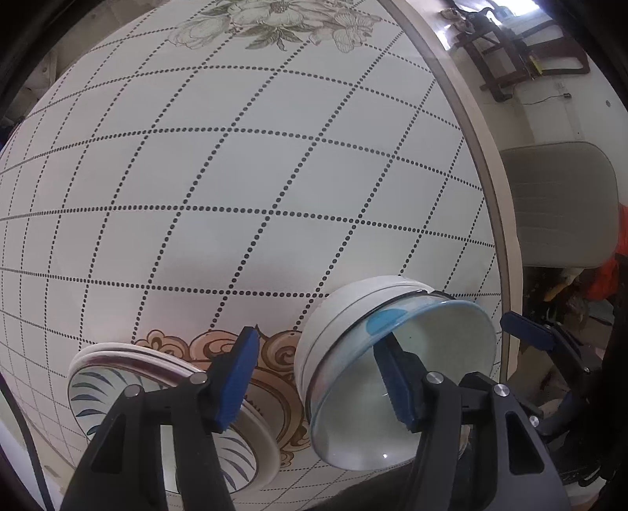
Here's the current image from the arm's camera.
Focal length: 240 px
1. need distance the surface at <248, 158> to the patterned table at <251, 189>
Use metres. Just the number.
0.02
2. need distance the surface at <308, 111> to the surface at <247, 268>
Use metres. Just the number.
0.12
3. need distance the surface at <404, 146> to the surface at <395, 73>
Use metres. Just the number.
0.08
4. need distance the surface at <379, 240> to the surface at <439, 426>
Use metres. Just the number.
0.15
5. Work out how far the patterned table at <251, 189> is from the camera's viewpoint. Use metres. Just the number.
0.15
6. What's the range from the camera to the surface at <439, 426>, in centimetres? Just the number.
5
